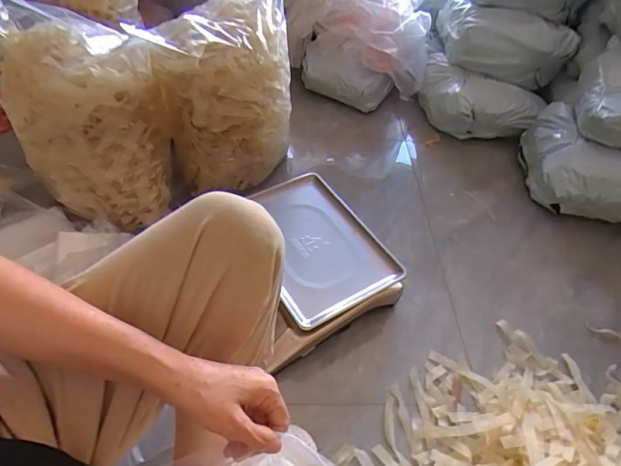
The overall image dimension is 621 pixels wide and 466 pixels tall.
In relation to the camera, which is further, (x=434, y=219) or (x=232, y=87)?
(x=434, y=219)

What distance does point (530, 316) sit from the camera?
2.762ft

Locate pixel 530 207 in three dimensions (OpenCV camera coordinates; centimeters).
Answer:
(55.6, -6.4, 104.1)

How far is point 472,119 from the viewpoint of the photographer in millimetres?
1094

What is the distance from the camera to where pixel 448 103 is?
1099mm

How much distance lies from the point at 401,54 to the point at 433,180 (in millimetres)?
349

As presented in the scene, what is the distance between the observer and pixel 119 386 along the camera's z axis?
1.234 ft

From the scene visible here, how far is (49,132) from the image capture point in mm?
728

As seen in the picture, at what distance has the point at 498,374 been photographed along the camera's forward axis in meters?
0.76

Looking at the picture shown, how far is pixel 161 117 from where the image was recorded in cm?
88.7

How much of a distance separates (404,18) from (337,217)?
60.4 cm

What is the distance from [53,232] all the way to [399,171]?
0.95 m

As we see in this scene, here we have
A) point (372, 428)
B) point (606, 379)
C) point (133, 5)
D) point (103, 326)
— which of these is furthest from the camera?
point (133, 5)

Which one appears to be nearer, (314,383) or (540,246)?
(314,383)

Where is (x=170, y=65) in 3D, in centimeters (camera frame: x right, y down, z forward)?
(-25.3, -30.3, 74.7)

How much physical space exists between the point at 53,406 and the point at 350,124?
39.88 inches

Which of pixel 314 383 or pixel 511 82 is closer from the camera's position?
pixel 314 383

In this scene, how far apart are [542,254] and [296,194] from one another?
0.63 metres

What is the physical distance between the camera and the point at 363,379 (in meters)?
0.76

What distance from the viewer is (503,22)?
3.312 feet

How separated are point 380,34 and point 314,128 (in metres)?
0.30

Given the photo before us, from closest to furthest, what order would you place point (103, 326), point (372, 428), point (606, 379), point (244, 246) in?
1. point (103, 326)
2. point (244, 246)
3. point (372, 428)
4. point (606, 379)

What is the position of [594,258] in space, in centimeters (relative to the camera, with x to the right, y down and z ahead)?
(67.8, 6.2, 98.5)
